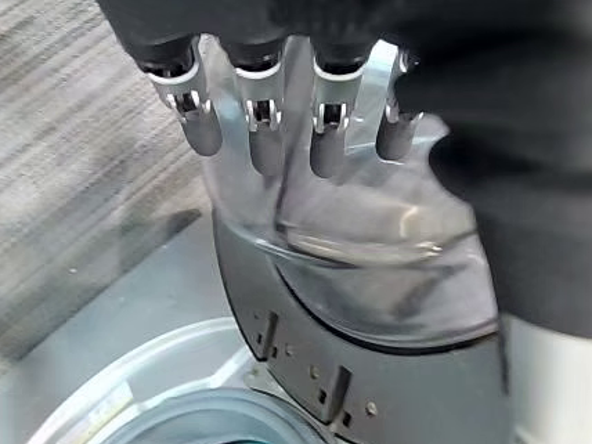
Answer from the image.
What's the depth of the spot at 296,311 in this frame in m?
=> ~0.332 m.
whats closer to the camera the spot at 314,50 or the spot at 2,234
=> The spot at 314,50.
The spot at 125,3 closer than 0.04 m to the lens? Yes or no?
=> No.
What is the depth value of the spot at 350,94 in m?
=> ~0.147 m.
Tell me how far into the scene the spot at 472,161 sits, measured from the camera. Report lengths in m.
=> ~0.064 m.
